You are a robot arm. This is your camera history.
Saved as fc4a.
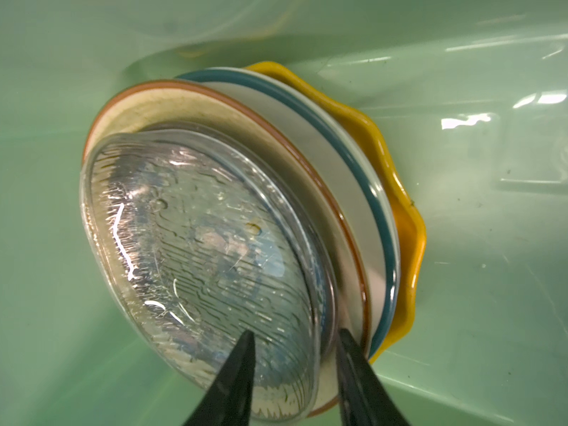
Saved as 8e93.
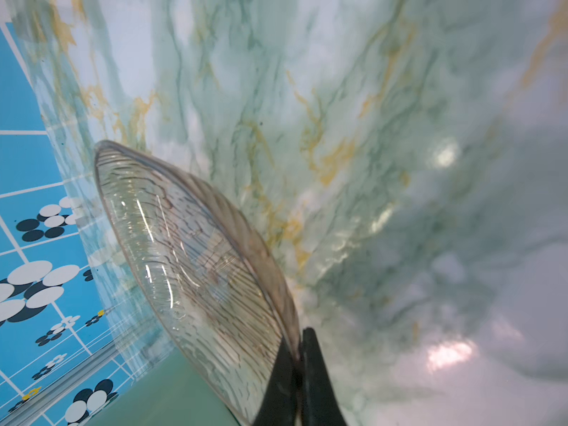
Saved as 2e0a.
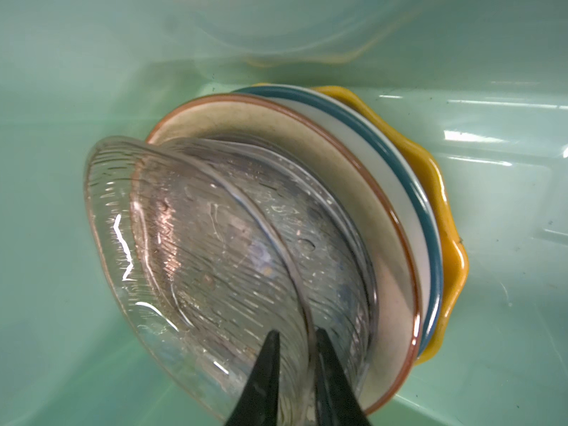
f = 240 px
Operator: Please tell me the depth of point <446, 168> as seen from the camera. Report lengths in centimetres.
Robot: approximately 12.4cm
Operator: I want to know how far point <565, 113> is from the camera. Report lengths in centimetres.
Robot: approximately 9.9cm
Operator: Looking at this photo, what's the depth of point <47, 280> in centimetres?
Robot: approximately 13.4cm
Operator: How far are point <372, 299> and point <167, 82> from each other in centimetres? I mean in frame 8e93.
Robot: approximately 11.9cm
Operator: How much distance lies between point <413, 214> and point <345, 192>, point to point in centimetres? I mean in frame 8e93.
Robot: approximately 1.9cm
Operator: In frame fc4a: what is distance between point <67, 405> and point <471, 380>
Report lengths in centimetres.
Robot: approximately 25.6cm
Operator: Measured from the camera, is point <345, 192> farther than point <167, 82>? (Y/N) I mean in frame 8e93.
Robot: N
